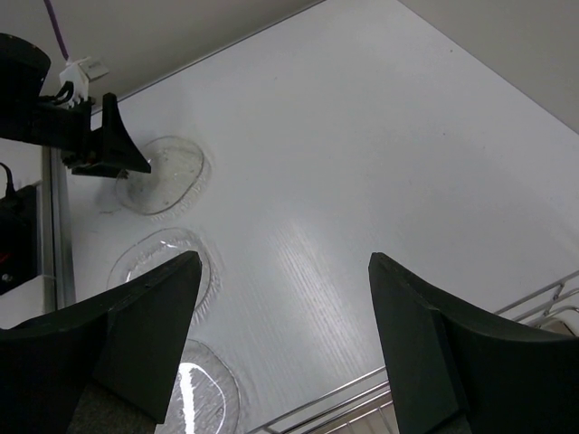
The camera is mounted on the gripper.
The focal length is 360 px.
does the tool need to go right to center on the dish rack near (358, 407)
yes
Say the depth of the dish rack.
It's roughly 13.8 inches from the lens.
